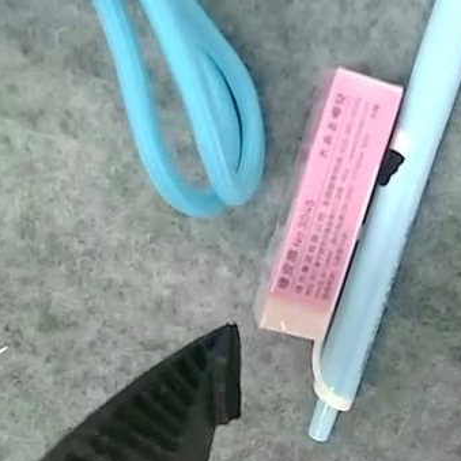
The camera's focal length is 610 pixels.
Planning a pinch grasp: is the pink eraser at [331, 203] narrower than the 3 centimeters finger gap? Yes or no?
Yes.
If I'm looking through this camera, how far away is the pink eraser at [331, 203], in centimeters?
13.4 centimeters.
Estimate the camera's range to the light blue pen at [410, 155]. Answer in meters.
0.138 meters.
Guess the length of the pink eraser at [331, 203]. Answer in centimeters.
5.9 centimeters.
